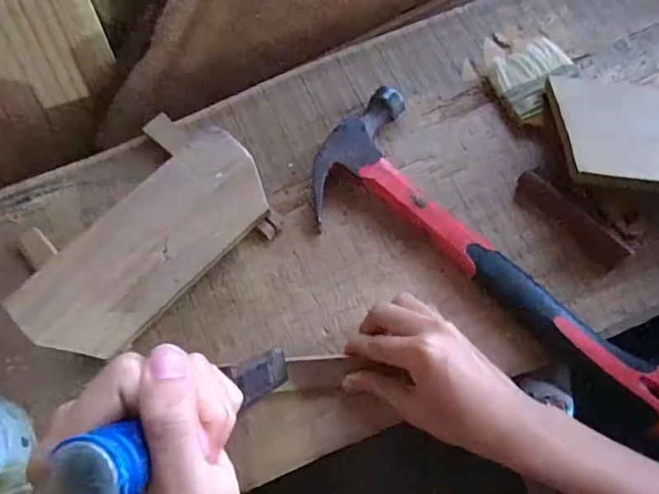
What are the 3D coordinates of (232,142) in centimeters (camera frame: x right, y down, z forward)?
(-6.1, -6.6, 33.6)

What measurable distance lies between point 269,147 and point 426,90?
149mm

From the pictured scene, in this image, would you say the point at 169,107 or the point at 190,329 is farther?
the point at 169,107

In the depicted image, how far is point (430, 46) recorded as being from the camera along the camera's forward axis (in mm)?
485

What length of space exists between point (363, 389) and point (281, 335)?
0.256 feet

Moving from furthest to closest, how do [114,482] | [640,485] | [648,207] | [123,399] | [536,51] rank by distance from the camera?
[536,51], [648,207], [640,485], [123,399], [114,482]

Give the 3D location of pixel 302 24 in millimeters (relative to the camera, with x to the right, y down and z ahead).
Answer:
(-26, -216, 512)

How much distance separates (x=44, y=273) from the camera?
0.313 meters

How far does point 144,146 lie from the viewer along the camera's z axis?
0.452m

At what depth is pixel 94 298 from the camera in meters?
0.316

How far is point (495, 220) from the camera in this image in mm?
432

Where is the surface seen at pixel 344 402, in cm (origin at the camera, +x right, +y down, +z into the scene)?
(1.1, 11.3, 38.4)

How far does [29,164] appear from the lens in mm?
550

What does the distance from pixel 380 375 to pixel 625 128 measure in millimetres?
285

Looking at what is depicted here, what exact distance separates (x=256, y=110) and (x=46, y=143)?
23.5cm

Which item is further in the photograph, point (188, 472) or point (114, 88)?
point (114, 88)

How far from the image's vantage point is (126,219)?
1.063 ft

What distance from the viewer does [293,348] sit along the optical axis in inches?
16.03

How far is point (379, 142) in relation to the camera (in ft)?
1.483

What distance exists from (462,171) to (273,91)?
18.0 centimetres

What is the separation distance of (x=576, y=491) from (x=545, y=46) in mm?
356

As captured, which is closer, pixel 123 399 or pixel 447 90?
pixel 123 399

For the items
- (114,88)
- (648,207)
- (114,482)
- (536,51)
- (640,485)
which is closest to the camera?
(114,482)
